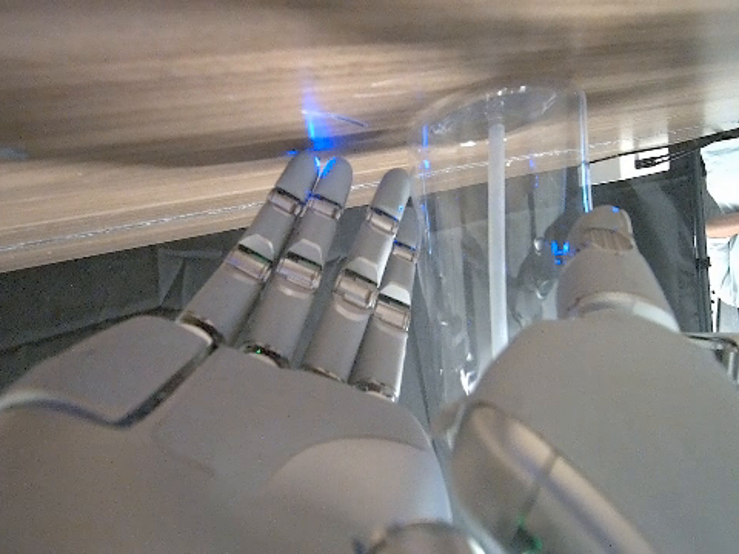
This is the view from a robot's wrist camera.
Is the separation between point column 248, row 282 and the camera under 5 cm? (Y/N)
N
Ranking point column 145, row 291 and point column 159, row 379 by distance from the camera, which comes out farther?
point column 145, row 291
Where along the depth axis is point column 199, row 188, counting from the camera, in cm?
about 19.8 cm
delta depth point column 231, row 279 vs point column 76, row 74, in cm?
about 3.2 cm
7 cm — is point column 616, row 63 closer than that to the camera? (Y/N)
N
